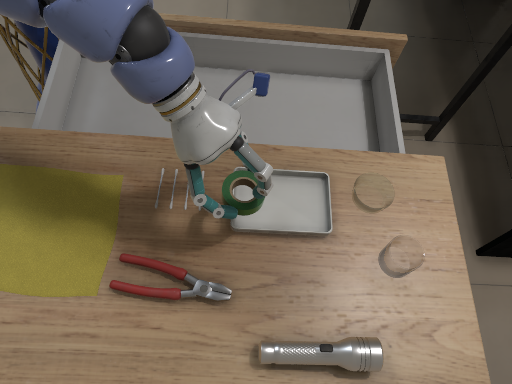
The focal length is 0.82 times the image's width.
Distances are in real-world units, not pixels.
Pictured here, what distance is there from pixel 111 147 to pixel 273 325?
39.3 centimetres

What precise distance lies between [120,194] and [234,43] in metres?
0.450

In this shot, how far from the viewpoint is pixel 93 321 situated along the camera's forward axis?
0.587 m

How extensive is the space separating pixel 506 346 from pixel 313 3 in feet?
5.549

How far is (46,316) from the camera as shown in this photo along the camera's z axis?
58.5 centimetres

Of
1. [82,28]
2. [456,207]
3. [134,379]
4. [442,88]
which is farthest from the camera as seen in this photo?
[442,88]

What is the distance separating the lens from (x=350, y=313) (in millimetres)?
623

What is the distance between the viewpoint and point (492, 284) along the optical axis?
4.971 feet

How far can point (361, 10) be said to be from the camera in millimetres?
1193

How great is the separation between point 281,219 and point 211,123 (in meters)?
0.252

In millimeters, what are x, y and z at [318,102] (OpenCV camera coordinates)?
(145, -208, 981)

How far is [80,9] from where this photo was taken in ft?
1.272

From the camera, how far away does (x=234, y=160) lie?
0.722 metres

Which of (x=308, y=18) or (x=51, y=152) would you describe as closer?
(x=51, y=152)

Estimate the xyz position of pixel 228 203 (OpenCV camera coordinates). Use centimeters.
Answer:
(-3.7, 1.6, 57.6)

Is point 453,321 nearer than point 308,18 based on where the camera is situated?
Yes

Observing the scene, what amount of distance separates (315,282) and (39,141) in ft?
1.665

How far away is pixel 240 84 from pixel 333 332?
607 mm

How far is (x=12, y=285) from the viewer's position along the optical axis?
59.8 cm

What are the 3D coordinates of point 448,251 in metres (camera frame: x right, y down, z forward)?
(0.311, 0.096, 0.681)

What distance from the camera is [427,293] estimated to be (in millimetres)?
647

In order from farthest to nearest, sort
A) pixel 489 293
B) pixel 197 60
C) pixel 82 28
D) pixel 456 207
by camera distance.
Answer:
1. pixel 456 207
2. pixel 489 293
3. pixel 197 60
4. pixel 82 28

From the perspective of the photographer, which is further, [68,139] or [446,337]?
[68,139]
